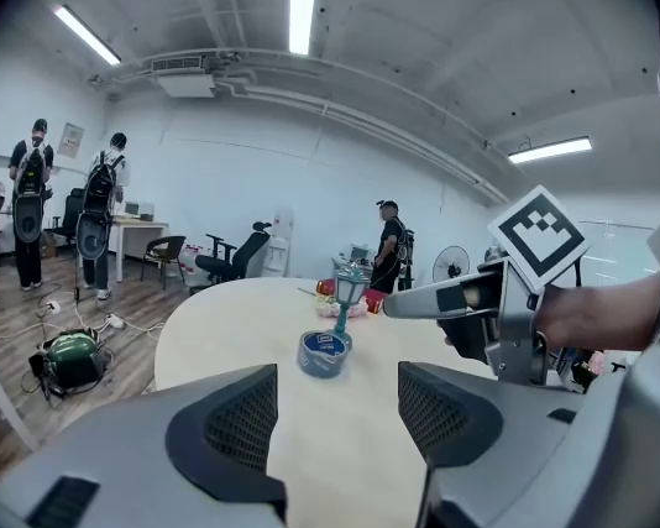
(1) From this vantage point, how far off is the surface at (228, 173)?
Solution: The depth is 260.7cm.
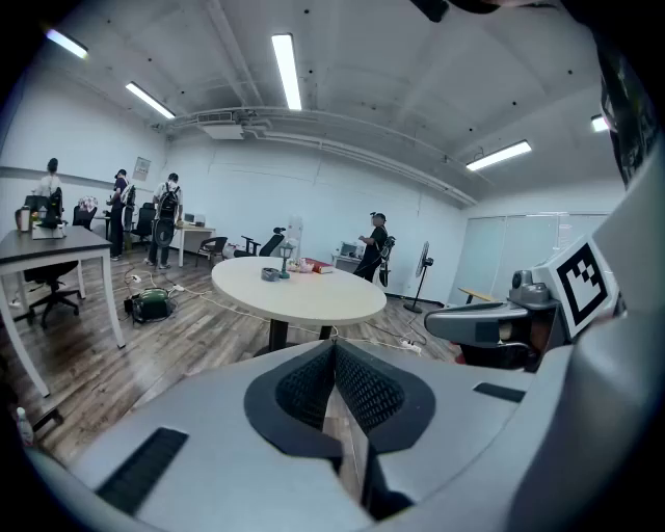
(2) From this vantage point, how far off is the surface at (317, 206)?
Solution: The depth is 328.7cm.
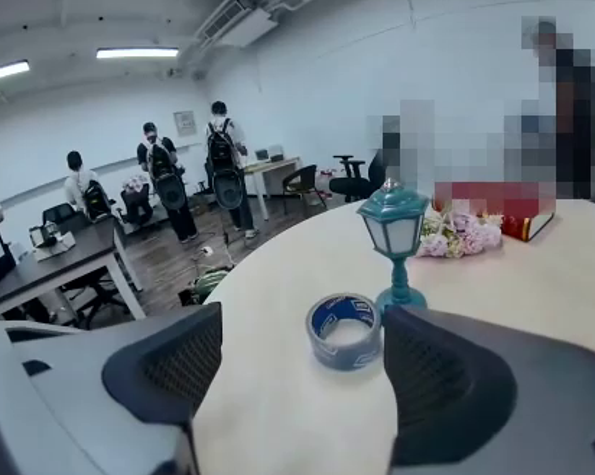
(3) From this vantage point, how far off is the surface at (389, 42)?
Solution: The depth is 184.6cm.
